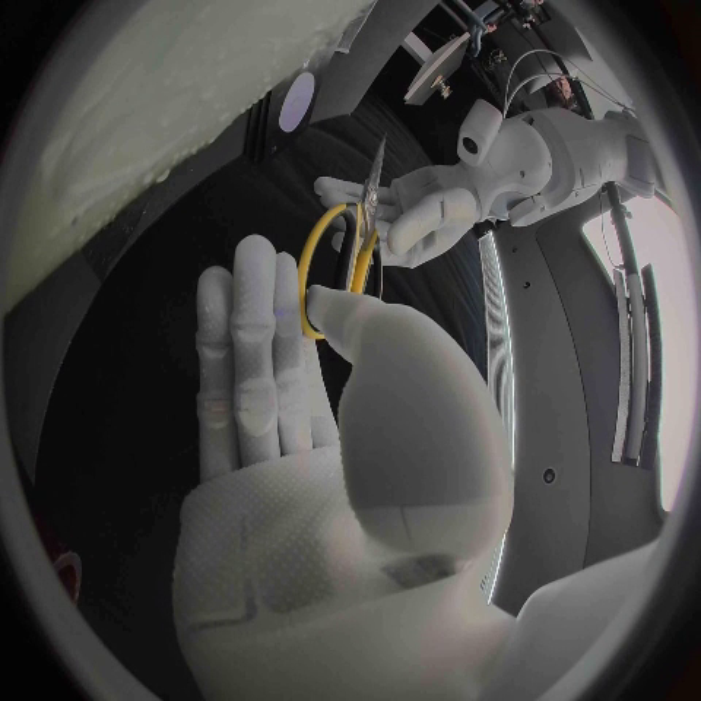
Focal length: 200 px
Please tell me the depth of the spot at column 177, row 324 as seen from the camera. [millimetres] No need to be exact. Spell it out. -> three hundred forty-eight millimetres
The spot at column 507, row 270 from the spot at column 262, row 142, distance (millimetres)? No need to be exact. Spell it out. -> two thousand three hundred twenty-five millimetres
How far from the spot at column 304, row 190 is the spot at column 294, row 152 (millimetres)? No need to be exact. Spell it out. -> one hundred ninety-two millimetres
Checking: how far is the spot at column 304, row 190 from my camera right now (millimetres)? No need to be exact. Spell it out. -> six hundred thirty-five millimetres
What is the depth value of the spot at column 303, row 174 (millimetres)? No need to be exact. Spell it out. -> six hundred forty-eight millimetres
